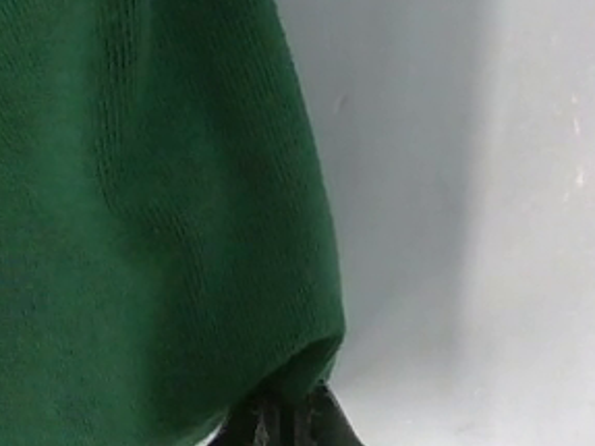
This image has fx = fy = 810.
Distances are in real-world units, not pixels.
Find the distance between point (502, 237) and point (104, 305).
63mm
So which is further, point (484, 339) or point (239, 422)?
point (484, 339)
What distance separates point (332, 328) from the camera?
129mm
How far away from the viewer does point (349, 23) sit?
117mm
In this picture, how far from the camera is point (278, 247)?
124mm
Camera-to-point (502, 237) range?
127mm
